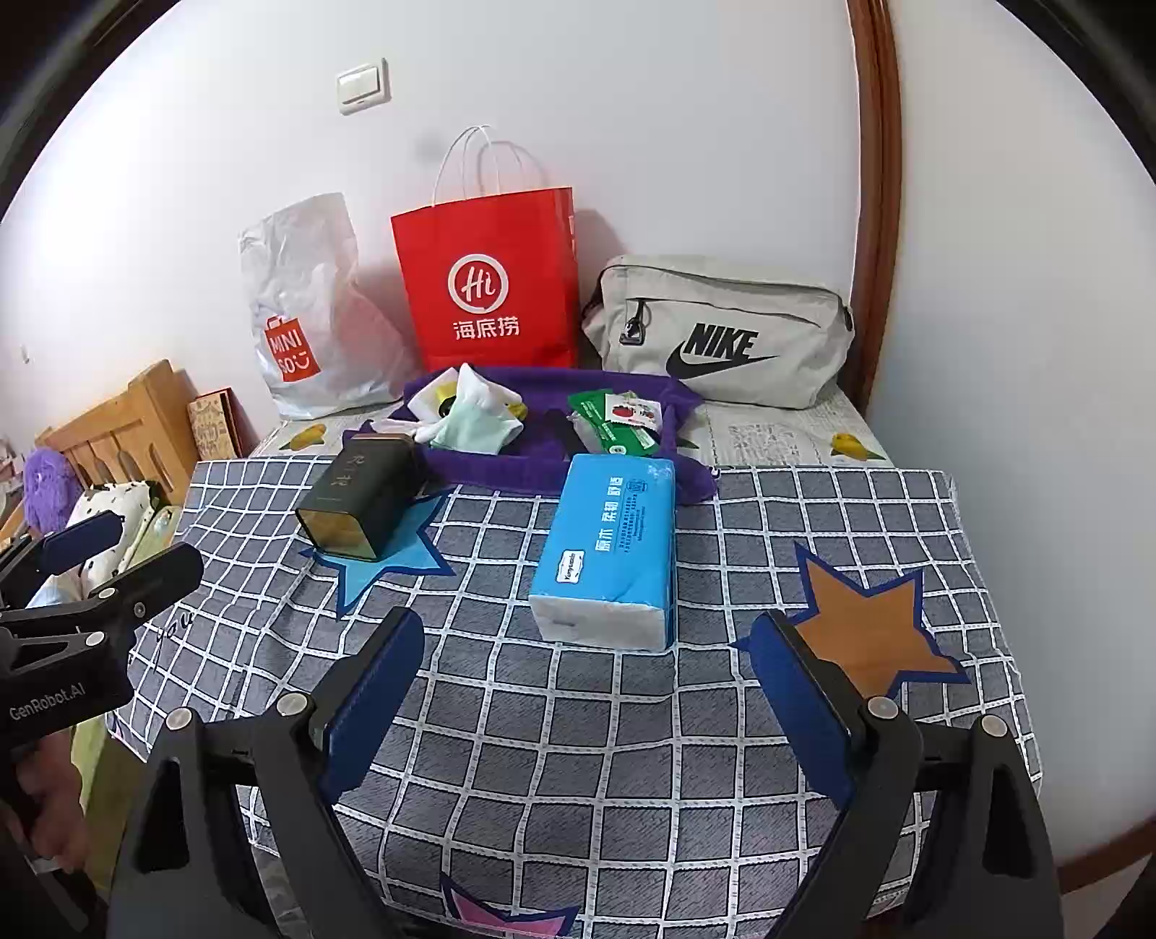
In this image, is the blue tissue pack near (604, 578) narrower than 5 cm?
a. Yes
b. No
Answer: b
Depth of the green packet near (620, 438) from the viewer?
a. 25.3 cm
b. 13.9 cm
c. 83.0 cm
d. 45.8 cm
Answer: d
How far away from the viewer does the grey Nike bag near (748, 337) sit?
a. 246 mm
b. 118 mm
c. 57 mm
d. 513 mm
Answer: d
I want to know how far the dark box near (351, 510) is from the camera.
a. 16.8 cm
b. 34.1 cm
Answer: b
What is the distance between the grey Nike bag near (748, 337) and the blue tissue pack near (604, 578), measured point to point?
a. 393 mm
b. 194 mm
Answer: a
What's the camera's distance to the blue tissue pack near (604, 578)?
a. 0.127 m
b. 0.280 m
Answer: b
